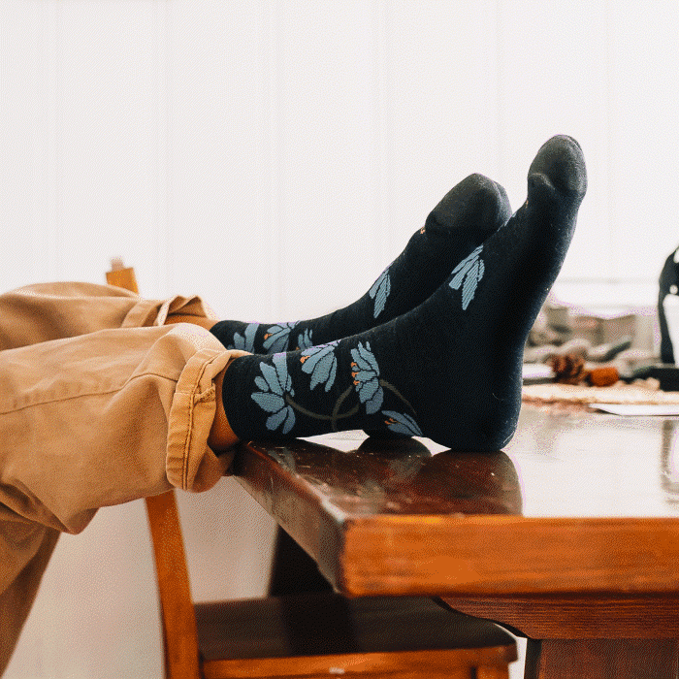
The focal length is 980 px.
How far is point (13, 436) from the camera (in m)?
0.783
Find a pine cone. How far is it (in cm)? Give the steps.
Location: (568, 369)
Opposite edges: (549, 361), (587, 375)
Size in the image = sqrt((587 - 549)**2 + (375 - 361)**2) = 40 px
Real size ~ 5.3 cm
Distance from the camera = focal length * real size / size in the image = 980 * 5.3 / 40 = 129.8 cm
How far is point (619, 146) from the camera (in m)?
1.544
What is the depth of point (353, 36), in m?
1.479
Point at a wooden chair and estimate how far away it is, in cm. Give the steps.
Location: (307, 622)
Opposite edges: (156, 572), (505, 677)
Size in the image = sqrt((505 - 156)**2 + (677 - 572)**2) = 364 px
Real size ~ 35.2 cm
Distance from the camera = focal length * real size / size in the image = 980 * 35.2 / 364 = 94.8 cm
